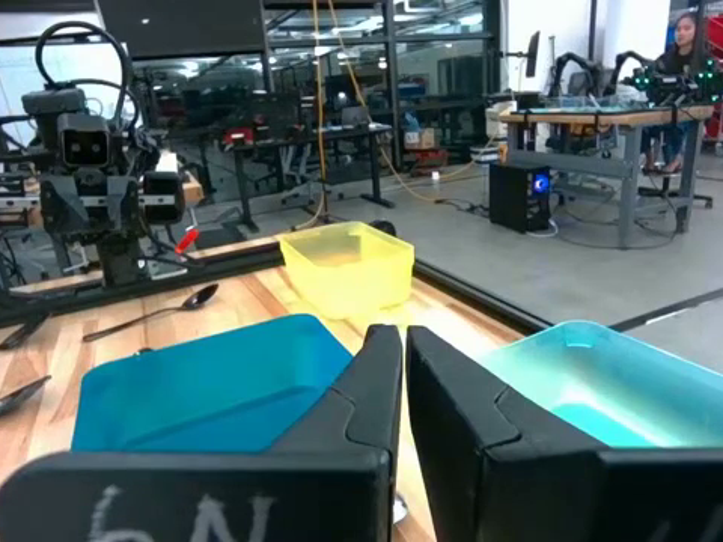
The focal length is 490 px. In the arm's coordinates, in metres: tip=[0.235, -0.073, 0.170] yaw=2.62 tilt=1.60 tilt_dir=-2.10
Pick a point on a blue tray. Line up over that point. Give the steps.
Blue tray: pixel (636, 396)
Going straight down, the gripper lands: below the picture
Gap right in the picture ~ 0.174 m
Gap up in the picture ~ 0.204 m
Picture right, in the arm's axes = (cos(yaw), sin(yaw)) = (cos(2.62), sin(2.62)) = (-0.867, 0.498)
Picture up, in the arm's axes = (-sin(yaw), cos(yaw)) = (-0.498, -0.867)
Move = gap right * picture right + gap up * picture up = 0.174 * (-0.867, 0.498) + 0.204 * (-0.498, -0.867) = (-0.252, -0.090) m
Target = tip + move = (0.235, -0.073) + (-0.252, -0.090) = (-0.017, -0.163) m
Length of the move = sqrt((-0.252)**2 + (-0.090)**2) = 0.268 m
Lined up before moving (within 0.02 m)? 0.268 >= 0.02, so no
